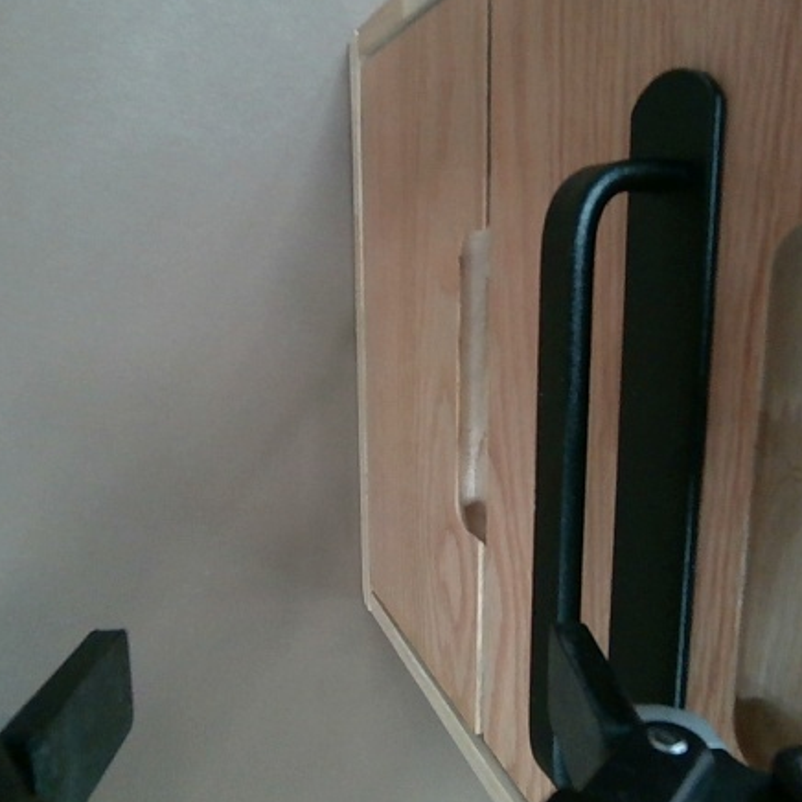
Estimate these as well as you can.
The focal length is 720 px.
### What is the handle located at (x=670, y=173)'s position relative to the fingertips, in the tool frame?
right: 74 mm, then up: 97 mm, then forward: 7 mm

